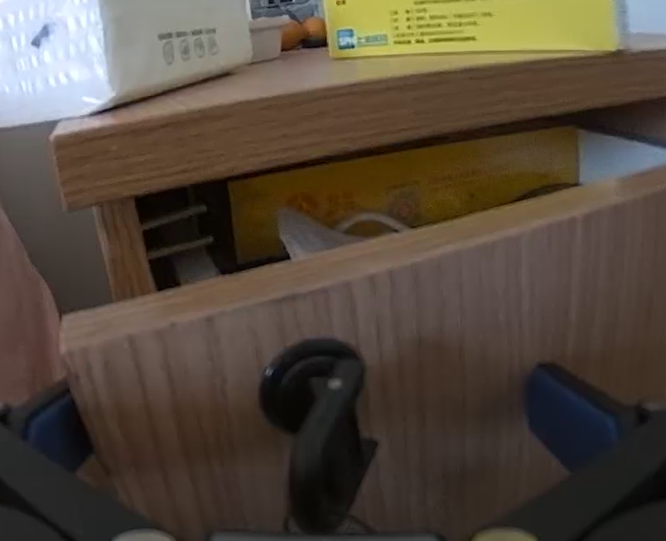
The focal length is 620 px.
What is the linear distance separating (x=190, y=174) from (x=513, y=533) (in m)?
0.162

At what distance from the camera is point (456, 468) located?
0.147 metres

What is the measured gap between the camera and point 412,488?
5.63 inches

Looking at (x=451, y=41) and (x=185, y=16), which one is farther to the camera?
(x=451, y=41)

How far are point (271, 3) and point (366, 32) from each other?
0.931 ft

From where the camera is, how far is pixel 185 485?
0.118m

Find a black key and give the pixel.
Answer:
(318, 417)

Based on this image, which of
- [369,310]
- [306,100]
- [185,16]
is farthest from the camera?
[185,16]

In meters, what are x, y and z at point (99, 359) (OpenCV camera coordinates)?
(-0.043, 0.017, 0.108)

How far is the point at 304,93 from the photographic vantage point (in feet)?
0.663

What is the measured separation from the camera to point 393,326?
5.04 inches

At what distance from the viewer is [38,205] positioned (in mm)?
581

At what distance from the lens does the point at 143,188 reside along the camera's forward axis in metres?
0.193

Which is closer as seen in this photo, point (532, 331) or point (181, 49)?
point (532, 331)

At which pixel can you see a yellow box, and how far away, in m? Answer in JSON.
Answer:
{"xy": [475, 7], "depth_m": 0.272}

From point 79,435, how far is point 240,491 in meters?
0.036

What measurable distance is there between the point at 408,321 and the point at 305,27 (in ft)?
1.508

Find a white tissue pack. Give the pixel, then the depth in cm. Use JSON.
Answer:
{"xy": [103, 45], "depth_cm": 20.7}

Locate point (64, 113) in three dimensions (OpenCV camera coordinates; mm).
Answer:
(-107, -61, 221)

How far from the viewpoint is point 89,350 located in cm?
10.7
